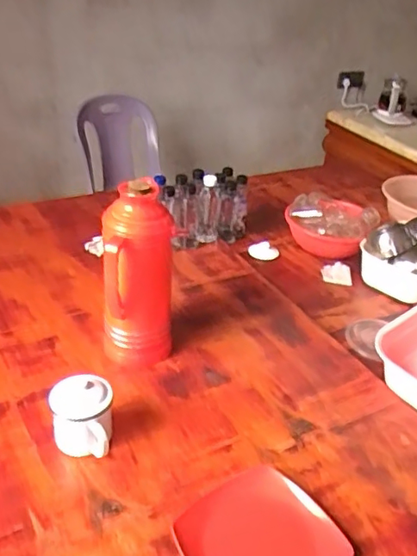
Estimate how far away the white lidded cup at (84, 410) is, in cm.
90.3
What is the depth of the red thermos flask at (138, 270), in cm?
104.0
